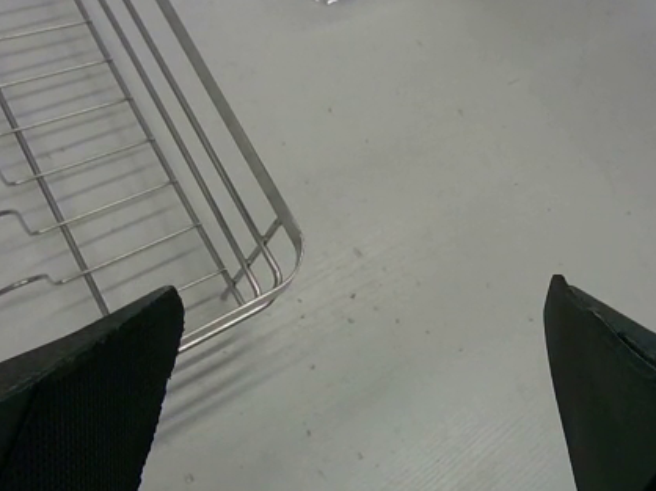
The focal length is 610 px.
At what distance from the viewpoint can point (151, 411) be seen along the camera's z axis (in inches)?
5.53

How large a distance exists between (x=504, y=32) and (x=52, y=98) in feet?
1.117

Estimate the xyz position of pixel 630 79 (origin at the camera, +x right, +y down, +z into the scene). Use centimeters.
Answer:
(26.4, -14.5, 50.3)

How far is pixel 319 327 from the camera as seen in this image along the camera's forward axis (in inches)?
14.47

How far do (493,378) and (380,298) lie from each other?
0.286 feet

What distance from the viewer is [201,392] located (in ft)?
1.120

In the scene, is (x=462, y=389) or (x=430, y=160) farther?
(x=430, y=160)

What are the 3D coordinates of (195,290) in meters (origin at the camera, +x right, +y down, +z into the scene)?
(-0.075, 0.026, 0.360)

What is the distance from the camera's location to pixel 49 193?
0.361 m

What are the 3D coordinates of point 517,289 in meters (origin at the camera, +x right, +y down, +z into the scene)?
(0.128, 0.030, 0.405)

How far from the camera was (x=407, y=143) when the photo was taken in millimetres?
428

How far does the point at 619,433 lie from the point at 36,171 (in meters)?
0.350

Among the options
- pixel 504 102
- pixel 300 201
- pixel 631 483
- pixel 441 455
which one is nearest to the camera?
pixel 631 483

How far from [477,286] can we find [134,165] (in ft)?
0.751

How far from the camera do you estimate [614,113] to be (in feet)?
1.590

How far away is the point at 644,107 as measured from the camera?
49.5cm

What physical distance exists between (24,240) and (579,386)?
0.319 metres

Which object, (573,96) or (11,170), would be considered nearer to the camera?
(11,170)

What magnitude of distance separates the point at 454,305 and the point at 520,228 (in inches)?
3.21

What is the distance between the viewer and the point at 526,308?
15.80 inches

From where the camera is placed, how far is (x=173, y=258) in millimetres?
364

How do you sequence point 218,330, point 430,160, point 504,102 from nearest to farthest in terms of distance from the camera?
1. point 218,330
2. point 430,160
3. point 504,102

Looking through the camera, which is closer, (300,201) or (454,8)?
(300,201)
